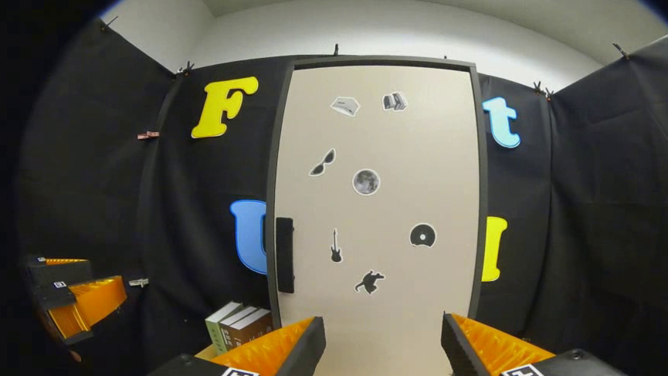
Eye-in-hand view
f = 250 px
### distance camera the dark vertical handle
Measure in millimeters. Not visible? Then just say n/a.
382

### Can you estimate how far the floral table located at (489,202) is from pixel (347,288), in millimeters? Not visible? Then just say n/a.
n/a

